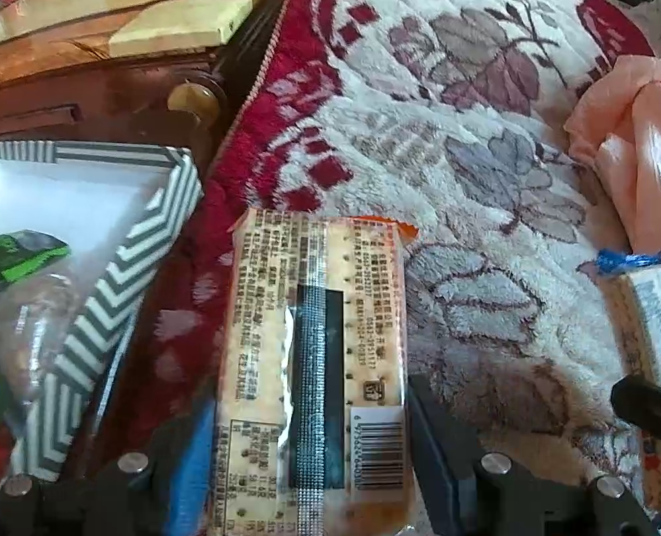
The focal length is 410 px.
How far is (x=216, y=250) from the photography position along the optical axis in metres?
0.25

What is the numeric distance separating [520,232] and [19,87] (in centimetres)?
70.9

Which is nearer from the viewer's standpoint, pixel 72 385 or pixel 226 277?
pixel 72 385

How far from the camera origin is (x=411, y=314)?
0.21 m

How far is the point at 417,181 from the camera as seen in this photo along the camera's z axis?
27.7cm

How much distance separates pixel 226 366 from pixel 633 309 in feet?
0.50

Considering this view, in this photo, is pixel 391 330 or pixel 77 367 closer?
pixel 391 330

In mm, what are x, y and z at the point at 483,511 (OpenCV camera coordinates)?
(30, 47, 65)

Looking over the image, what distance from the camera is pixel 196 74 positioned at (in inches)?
19.05

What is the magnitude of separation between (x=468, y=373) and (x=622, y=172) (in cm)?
24.8

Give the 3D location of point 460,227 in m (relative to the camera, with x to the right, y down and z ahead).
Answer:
(0.084, -0.027, 0.254)

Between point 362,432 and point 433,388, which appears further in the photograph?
point 433,388

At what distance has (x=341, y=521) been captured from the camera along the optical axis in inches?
3.36

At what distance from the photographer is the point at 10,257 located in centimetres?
17.0

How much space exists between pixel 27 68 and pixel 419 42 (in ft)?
1.79

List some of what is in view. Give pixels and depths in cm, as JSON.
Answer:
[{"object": "orange-edged cracker pack", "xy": [315, 379], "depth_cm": 10.7}, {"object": "yellow cushion", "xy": [178, 21], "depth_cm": 43.2}, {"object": "blue pack", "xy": [656, 353], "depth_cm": 11.9}, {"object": "wooden table", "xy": [87, 15], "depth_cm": 50.4}, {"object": "striped box", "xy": [112, 299], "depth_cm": 17.2}, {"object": "floral blanket", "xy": [450, 121], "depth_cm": 32.3}]

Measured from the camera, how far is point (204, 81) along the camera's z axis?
491 millimetres

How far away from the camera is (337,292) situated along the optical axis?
0.12 m
